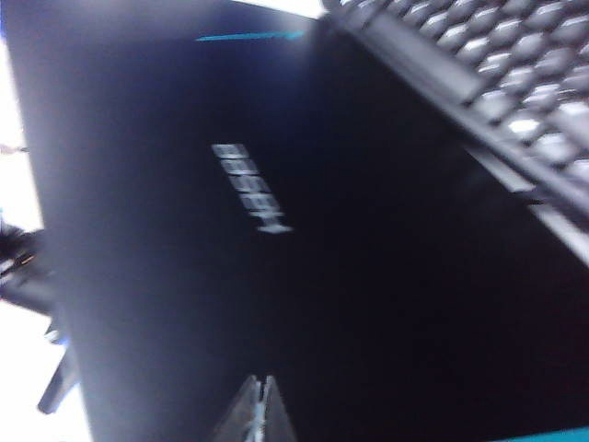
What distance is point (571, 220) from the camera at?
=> 23.2cm
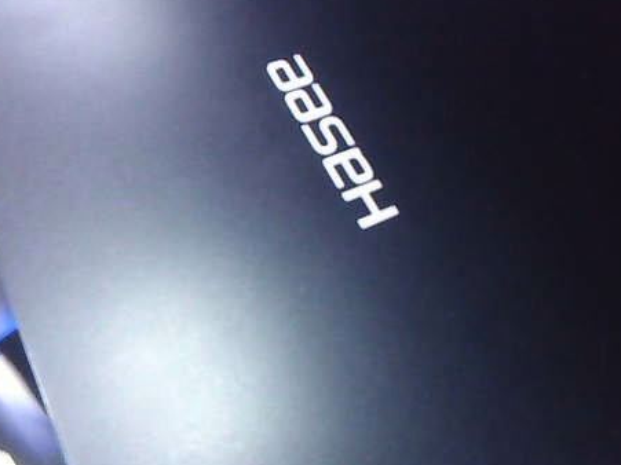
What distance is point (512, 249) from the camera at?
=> 21.4cm
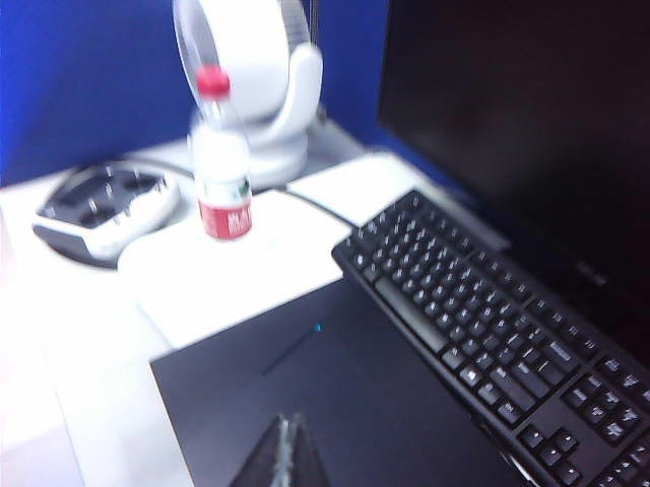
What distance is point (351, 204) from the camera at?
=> 67.6cm
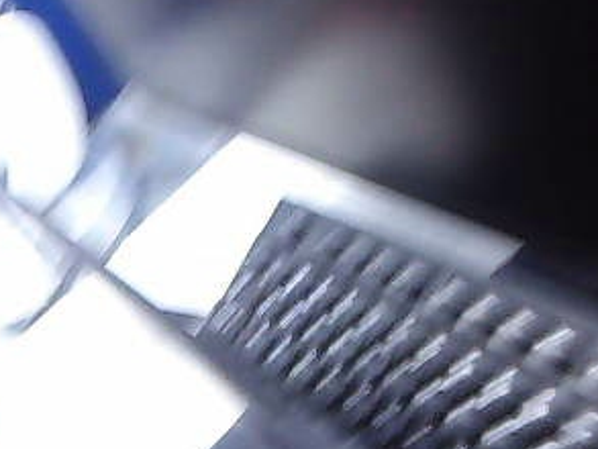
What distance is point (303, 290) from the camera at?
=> 53.5cm
